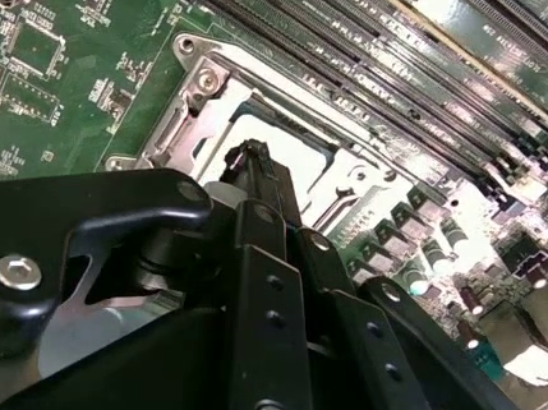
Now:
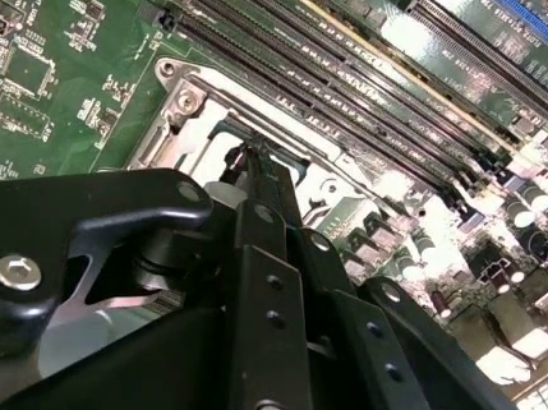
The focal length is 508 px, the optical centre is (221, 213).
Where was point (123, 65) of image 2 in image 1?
[138, 42]
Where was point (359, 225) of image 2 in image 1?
[387, 216]
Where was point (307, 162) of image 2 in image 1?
[335, 148]
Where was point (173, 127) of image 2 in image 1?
[191, 109]
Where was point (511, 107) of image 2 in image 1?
out of view
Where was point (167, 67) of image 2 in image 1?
[187, 43]
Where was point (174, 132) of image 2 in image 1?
[193, 114]
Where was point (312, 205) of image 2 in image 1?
[338, 194]
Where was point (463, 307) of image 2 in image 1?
[494, 303]
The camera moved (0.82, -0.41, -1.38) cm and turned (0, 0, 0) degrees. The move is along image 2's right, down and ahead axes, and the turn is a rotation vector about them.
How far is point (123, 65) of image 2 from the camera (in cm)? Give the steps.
In image 1: (138, 42)
Lens distortion: small
Corrected for the turn = (138, 42) rotated by (0, 0, 0) degrees = (138, 42)
Disparity in y = 42 - 65 = -23 px
Pixels from centre = 42 - 213 = -171 px
Depth = (focal length * move down - pixels from centre * move ahead) / disparity = (508 * (-0.41) - (-171) * (-1.38)) / (-23) = (-208.28 - 235.98) / (-23) = -444.26 / (-23) = 19.3 cm
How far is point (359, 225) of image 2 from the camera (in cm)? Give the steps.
In image 1: (387, 216)
Lens distortion: small
Corrected for the turn = (387, 216) rotated by (0, 0, 0) degrees = (387, 216)
Disparity in x = 387 - 359 = 28 px
Pixels from centre = 387 - 221 = 166 px
Depth = (focal length * move right - pixels from centre * move ahead) / disparity = (508 * 0.82 - 166 * (-1.38)) / 28 = (416.56 - (-229.08)) / 28 = 645.64 / 28 = 23.1 cm
